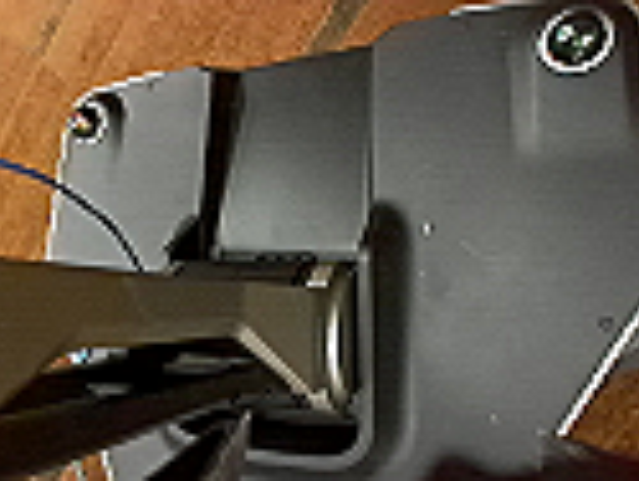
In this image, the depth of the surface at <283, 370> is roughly 0.313m.
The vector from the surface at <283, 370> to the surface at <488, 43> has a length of 0.338m.
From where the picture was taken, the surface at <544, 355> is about 0.364m away.
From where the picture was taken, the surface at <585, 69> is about 0.383m away.
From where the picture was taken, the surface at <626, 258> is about 0.358m away.
